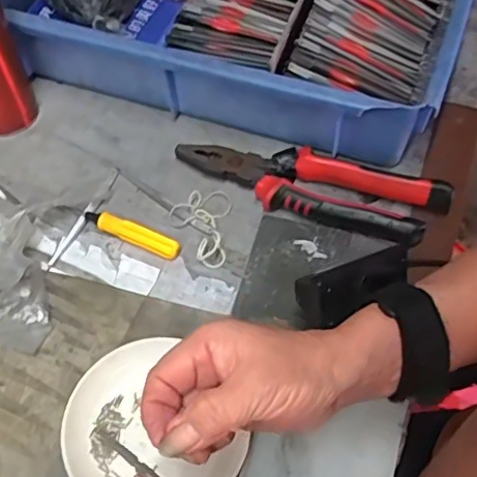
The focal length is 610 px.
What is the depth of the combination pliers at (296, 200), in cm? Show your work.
Edges: (175, 150), (446, 213)
Actual size across the line of sight ≈ 23.0 cm
Size in the image = sqrt((446 - 175)^2 + (213 - 150)^2) = 278 px
Depth = focal length * actual size / size in the image = 610 * 23.0 / 278 = 50.5 cm
